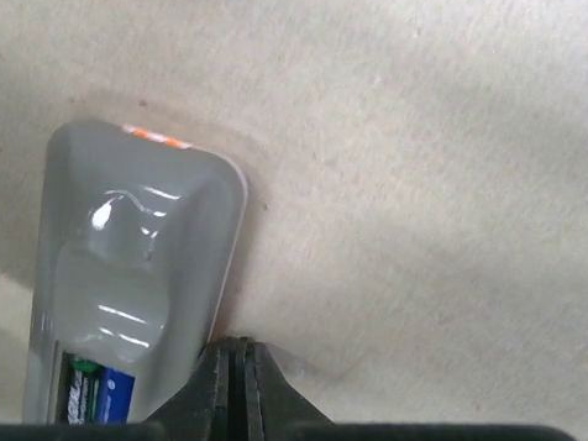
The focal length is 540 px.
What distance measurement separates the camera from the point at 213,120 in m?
0.132

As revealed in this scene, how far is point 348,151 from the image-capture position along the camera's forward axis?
0.130 meters

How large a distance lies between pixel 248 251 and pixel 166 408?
0.058 metres

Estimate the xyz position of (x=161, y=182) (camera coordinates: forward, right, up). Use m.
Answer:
(0.121, -0.030, 0.009)

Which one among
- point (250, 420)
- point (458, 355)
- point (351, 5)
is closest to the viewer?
point (250, 420)

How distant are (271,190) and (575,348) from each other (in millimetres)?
85

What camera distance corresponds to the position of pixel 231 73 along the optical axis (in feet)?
0.419

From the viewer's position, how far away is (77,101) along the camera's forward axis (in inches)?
5.32

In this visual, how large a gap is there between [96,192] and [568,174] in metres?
0.107

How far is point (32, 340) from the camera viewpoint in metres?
0.142

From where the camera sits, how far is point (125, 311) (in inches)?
5.09

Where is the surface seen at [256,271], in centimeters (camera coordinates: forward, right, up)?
(14.3, -1.0, -1.4)

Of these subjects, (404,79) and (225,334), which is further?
(225,334)

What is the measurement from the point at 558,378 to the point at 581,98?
0.069m

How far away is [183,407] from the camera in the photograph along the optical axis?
0.089m

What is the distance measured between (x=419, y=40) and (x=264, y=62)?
34 mm

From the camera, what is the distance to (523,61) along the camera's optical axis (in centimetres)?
11.9

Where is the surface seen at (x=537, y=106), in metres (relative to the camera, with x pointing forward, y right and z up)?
(0.121, 0.052, 0.024)

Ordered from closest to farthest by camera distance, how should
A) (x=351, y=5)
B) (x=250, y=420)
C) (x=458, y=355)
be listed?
(x=250, y=420), (x=351, y=5), (x=458, y=355)

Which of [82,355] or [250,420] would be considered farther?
[82,355]

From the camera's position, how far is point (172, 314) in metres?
0.130

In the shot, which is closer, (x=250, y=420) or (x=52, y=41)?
(x=250, y=420)

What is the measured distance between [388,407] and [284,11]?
4.19 inches
